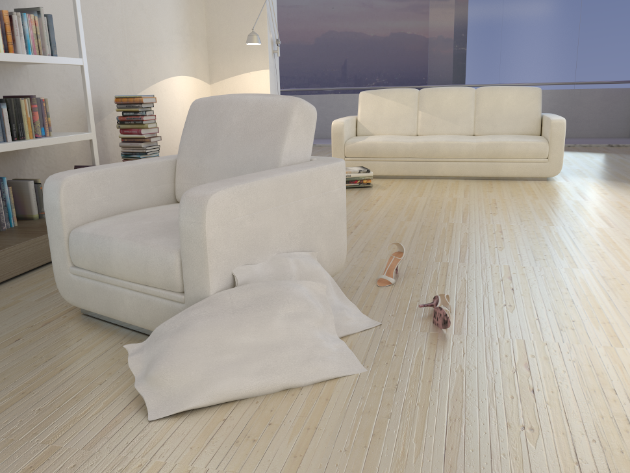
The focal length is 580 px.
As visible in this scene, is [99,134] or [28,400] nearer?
[28,400]

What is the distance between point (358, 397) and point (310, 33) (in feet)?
40.8

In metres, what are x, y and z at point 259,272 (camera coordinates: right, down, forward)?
(-0.19, 0.13, 2.01)

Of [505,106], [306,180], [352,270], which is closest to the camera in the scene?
[306,180]

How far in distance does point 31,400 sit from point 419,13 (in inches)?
558

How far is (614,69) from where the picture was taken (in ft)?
25.3

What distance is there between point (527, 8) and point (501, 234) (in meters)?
5.61

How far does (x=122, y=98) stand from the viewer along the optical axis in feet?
14.4

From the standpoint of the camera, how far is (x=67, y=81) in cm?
421

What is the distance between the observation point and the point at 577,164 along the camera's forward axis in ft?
20.8

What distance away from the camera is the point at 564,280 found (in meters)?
2.62

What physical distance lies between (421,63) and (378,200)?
35.6 ft

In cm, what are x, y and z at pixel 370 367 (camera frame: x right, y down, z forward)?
(18, 42, 185)

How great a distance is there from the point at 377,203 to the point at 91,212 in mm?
2528

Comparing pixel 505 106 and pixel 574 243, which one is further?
pixel 505 106

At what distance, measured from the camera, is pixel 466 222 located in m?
3.77

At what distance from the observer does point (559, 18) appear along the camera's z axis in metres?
7.72

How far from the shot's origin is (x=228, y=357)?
170cm

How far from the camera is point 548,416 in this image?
155cm

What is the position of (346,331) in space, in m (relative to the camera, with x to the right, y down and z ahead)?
(0.11, 0.35, 2.09)

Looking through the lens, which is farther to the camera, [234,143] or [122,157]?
[122,157]

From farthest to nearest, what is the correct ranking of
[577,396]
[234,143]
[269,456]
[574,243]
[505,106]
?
[505,106] > [574,243] > [234,143] > [577,396] > [269,456]

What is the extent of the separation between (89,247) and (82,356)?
0.41 m
